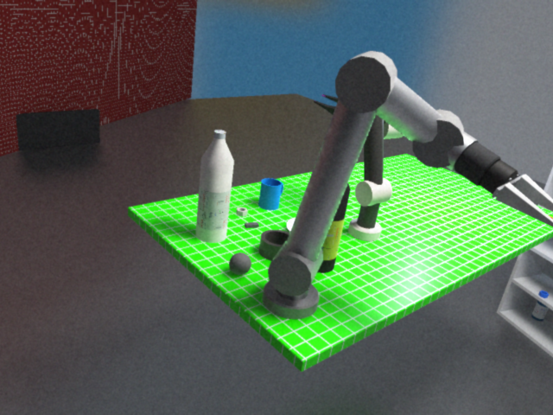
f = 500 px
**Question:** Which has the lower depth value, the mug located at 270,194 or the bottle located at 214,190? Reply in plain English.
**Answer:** Between the mug located at 270,194 and the bottle located at 214,190, the lens is nearest to the bottle.

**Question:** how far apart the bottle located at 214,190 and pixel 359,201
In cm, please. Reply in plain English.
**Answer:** The actual distance between the bottle located at 214,190 and pixel 359,201 is close to 46 cm.

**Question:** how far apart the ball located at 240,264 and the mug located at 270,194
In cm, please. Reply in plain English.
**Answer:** The actual distance between the ball located at 240,264 and the mug located at 270,194 is close to 43 cm.

